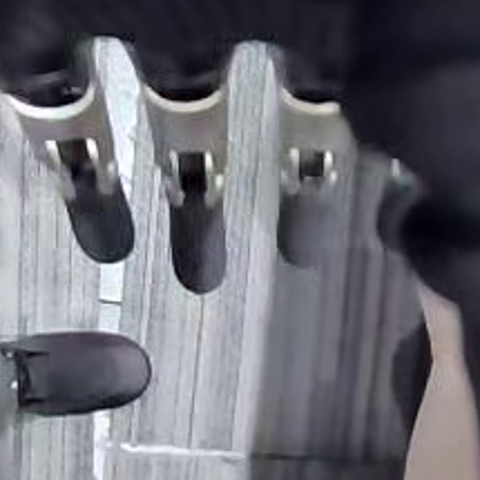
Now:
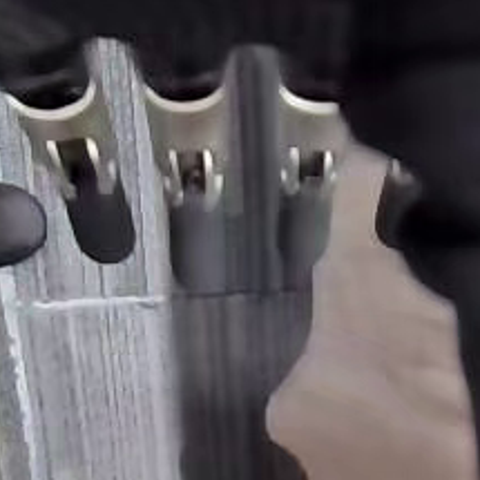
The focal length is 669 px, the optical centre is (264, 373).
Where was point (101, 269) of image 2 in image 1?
[192, 415]
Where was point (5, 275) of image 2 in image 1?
[102, 417]
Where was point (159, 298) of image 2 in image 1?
[241, 454]
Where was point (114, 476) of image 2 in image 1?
out of view
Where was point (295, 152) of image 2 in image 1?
on the gripper
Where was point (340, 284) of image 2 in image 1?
out of view
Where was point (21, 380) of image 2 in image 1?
out of view
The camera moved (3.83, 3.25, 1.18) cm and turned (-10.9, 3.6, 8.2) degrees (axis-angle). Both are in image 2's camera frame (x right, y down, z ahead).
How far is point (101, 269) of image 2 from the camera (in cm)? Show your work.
Same point in image 1: (192, 415)
Lens distortion: small
With the camera's turn undone = (192, 415) rotated by (10.9, -3.6, -8.2) degrees = (146, 300)
Shift in x = 146 - 101 = 45 px
Pixels from centre = 146 - 264 = -118 px
Depth = (focal length · move right - pixels from centre · move ahead) / shift = (669 · 3.83 - (-118) · 1.18) / 45 = (2562.27 - (-139.24)) / 45 = 2701.51 / 45 = 60.0 cm
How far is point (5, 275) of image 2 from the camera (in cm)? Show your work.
Same point in image 1: (102, 417)
Lens distortion: small
With the camera's turn undone = (102, 417) rotated by (10.9, -3.6, -8.2) degrees = (55, 316)
Shift in x = 55 - 5 = 50 px
Pixels from centre = 55 - 264 = -209 px
Depth = (focal length · move right - pixels from centre · move ahead) / shift = (669 · 3.83 - (-209) · 1.18) / 50 = (2562.27 - (-246.62)) / 50 = 2808.89 / 50 = 56.2 cm
